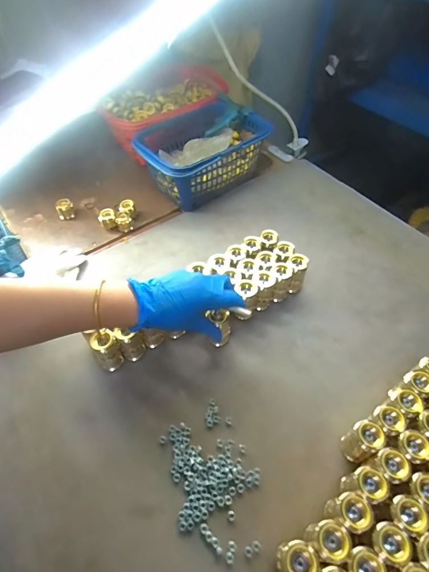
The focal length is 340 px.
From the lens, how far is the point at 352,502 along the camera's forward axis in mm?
321

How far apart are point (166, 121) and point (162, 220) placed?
0.21 m

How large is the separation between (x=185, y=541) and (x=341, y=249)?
487mm

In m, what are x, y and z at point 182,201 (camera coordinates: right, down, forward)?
(-0.063, -0.164, 0.653)

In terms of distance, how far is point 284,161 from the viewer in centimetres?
79.8

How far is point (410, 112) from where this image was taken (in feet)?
3.61

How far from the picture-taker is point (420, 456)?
35.0 centimetres

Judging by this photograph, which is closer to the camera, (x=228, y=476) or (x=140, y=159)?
(x=228, y=476)

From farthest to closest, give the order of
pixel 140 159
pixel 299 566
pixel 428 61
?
1. pixel 428 61
2. pixel 140 159
3. pixel 299 566

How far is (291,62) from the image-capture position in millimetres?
1171

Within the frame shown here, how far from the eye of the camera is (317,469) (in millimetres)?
390

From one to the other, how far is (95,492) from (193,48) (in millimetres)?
973

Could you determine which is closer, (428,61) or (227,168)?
(227,168)

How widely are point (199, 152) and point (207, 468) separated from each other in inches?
22.19

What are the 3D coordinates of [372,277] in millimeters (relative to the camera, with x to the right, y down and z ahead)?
(265, -14, 563)

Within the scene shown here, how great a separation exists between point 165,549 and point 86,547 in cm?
8.4

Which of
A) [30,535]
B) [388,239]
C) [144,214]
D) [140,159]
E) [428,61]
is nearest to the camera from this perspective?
[30,535]

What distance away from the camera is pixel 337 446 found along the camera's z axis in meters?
0.41

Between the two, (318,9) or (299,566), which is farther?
(318,9)

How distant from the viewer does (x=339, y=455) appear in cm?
40.1

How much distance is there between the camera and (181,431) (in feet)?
1.36

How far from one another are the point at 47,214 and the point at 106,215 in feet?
0.48

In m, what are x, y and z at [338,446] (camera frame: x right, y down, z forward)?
(0.151, 0.195, 0.408)
